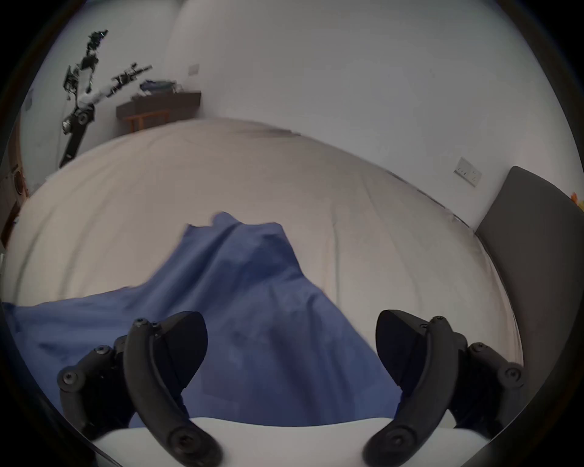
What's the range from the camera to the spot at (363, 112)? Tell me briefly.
From the lens, the spot at (363, 112) is about 68.5 cm away.
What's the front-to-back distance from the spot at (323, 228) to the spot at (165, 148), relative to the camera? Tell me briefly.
The front-to-back separation from the spot at (323, 228) back to the spot at (165, 148) is 15.8 cm.
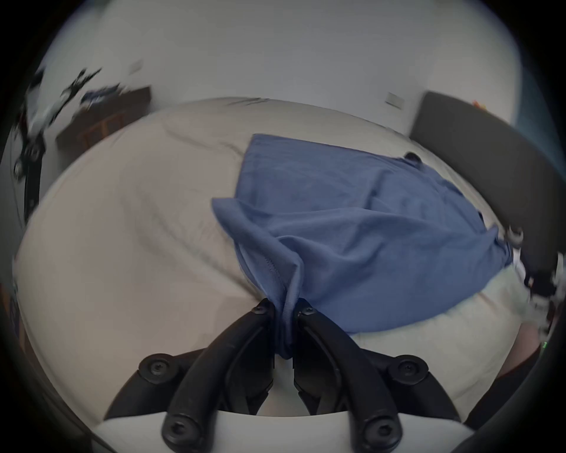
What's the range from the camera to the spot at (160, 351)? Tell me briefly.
From the lens, the spot at (160, 351) is about 8.0 cm away.
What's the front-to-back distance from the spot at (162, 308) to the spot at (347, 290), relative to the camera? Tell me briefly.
The front-to-back separation from the spot at (162, 308) back to the spot at (347, 290) is 4.0 cm.
